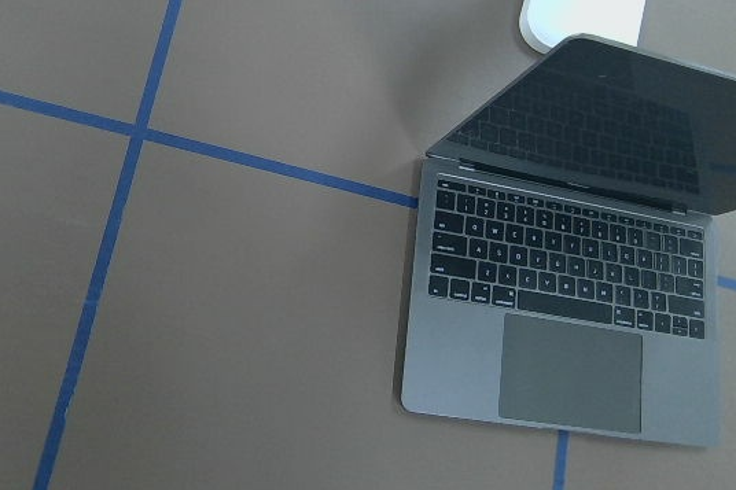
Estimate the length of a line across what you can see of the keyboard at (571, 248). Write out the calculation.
True span ≈ 10.4 cm
Endpoints: (561, 316), (579, 205)
Span in pixels = √((579 - 561)² + (316 - 205)²) = 112 px
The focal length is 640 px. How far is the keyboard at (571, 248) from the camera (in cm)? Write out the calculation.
Depth = focal length × true span / span in pixels = 640 × 10.4 / 112 = 59.4 cm
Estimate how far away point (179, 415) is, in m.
0.475
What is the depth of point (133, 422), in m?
0.467
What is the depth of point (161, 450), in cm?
46.7
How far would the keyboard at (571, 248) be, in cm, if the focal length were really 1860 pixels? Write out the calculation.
Depth = focal length × true span / span in pixels = 1860 × 10.4 / 112 = 172.7 cm
